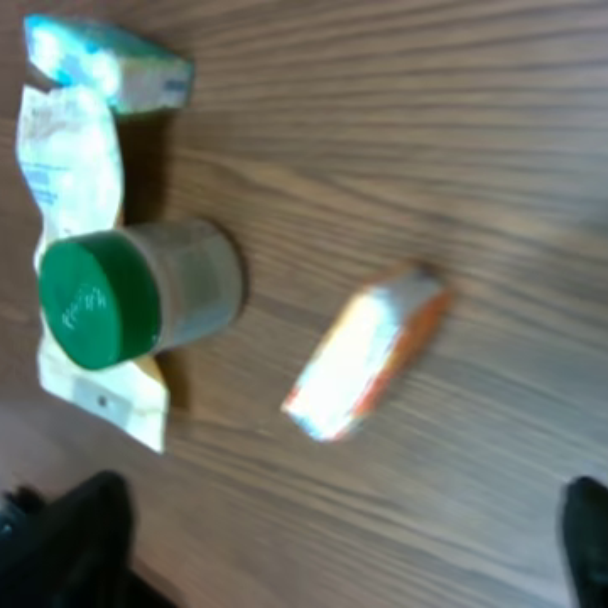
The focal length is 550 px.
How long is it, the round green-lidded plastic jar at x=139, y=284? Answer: Tip to tip, the round green-lidded plastic jar at x=139, y=284 measures about 10.0 centimeters.
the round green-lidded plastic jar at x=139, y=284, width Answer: The span of the round green-lidded plastic jar at x=139, y=284 from edge to edge is 6.1 centimeters.
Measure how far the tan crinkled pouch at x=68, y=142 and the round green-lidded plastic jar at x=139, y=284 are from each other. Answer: Between the tan crinkled pouch at x=68, y=142 and the round green-lidded plastic jar at x=139, y=284, the distance is 11.2 centimeters.
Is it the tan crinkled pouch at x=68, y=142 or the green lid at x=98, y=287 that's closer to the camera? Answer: Looking at the tan crinkled pouch at x=68, y=142 and the green lid at x=98, y=287, the camera sits closer to the green lid.
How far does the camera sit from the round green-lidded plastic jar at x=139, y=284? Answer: The round green-lidded plastic jar at x=139, y=284 is at a depth of 25.4 centimeters.
